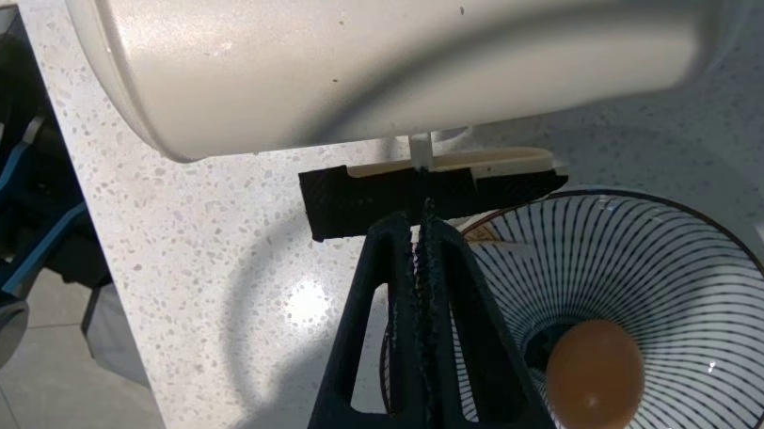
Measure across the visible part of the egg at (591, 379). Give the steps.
Actual span: about 3.8 cm
Edges: (547, 379), (643, 379)
Span in pixels = 643 - 547 = 96 px
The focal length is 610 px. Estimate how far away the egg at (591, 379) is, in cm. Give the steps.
Distance = focal length * actual span / span in pixels = 610 * 3.8 / 96 = 24.1 cm
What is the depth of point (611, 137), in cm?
27.1
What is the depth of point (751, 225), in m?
0.277
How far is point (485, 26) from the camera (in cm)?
9.9
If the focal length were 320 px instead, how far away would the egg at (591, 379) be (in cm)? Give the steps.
Distance = focal length * actual span / span in pixels = 320 * 3.8 / 96 = 12.7 cm
